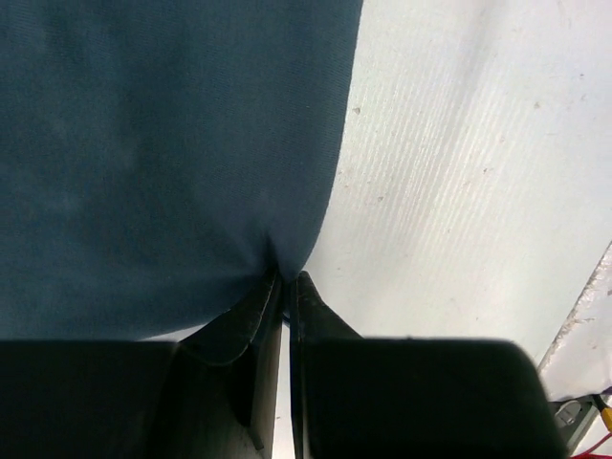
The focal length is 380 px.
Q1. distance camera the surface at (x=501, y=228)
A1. Looks like 0.193 m.

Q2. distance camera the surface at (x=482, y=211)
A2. Looks like 0.183 m.

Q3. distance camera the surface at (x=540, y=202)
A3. Looks like 0.193 m.

